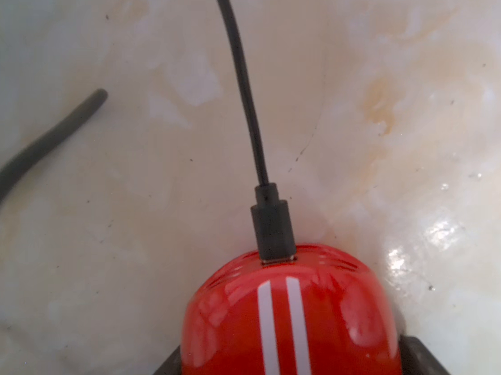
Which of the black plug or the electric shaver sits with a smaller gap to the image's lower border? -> the electric shaver
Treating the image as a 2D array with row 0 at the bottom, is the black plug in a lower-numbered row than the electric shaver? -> no
